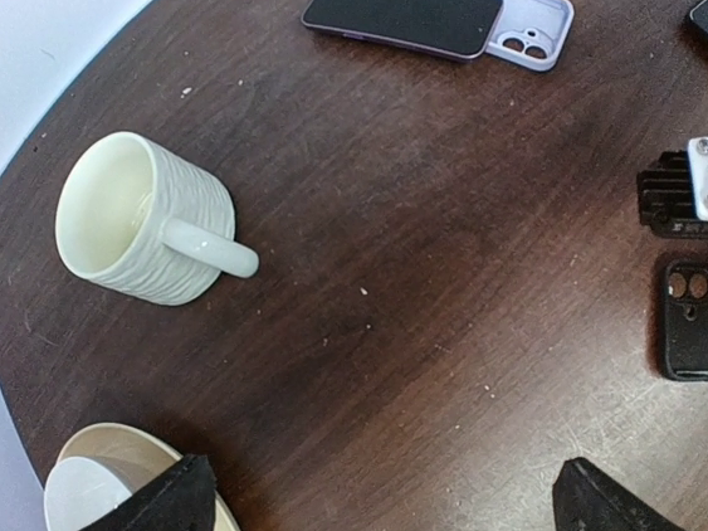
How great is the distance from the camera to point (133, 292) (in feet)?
0.79

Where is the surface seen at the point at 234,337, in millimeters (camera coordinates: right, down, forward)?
(-80, 48, 274)

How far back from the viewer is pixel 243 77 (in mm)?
316

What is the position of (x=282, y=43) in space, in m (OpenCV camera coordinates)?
(-0.061, -0.183, 0.314)

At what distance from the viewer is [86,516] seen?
0.20 meters

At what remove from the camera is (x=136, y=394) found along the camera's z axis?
0.936 feet

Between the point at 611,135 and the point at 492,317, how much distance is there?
150mm

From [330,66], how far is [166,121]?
0.489ft

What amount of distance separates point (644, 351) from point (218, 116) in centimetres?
34.7

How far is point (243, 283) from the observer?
0.28 metres

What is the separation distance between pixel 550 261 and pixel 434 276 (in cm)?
7.1

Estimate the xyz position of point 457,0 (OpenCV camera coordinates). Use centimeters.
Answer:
(7.3, -19.5, 26.3)

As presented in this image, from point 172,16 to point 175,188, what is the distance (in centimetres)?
26.8

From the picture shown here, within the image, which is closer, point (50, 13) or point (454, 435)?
point (454, 435)

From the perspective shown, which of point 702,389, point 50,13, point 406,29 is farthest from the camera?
point 50,13

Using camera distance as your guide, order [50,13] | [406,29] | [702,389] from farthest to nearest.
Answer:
[50,13] > [406,29] > [702,389]

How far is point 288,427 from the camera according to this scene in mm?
253

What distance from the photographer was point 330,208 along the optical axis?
27.4 centimetres

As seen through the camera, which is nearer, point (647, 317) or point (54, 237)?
point (647, 317)

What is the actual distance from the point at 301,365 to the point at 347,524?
107mm

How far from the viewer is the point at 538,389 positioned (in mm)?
222

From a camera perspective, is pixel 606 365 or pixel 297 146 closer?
pixel 606 365

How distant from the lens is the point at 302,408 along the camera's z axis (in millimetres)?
254
